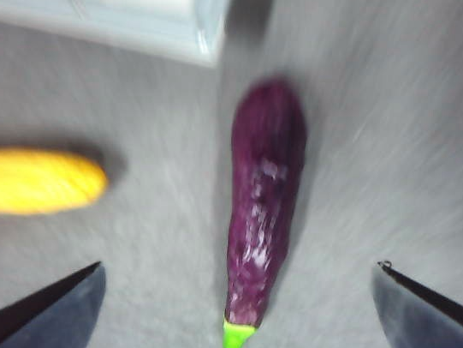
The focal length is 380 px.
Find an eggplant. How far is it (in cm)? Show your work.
Location: (269, 129)
Endpoints: (255, 330), (273, 78)
Size in the image = √((273 - 255)² + (330 - 78)²) = 253 px
True size ≈ 15.6 cm
Depth = focal length · true size / size in the image = 380 · 15.6 / 253 = 23.4 cm
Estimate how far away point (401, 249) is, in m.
0.24
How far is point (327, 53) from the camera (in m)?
0.24
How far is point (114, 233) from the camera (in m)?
0.28
